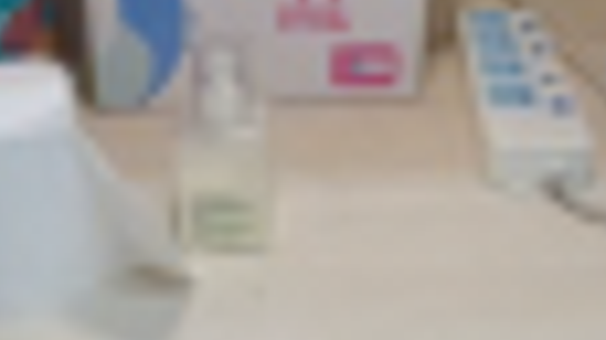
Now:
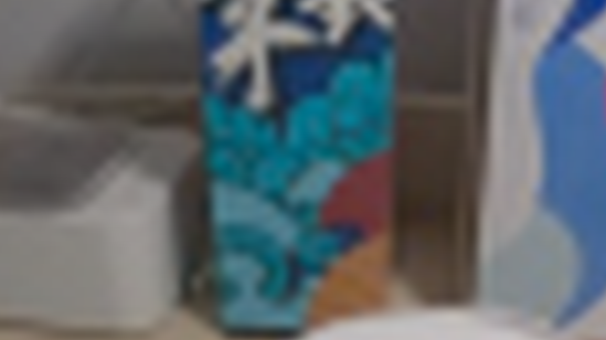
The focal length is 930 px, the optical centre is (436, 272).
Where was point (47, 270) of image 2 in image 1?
out of view
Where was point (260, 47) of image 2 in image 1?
out of view
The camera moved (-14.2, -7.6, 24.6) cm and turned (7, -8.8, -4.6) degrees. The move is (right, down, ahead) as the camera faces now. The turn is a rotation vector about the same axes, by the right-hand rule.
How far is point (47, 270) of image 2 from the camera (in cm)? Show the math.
In image 1: out of view, so can't triangulate
Depth by eye ≈ 36.0 cm
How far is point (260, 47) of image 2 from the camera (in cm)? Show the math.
In image 1: out of view, so can't triangulate
Depth by eye ≈ 31.4 cm
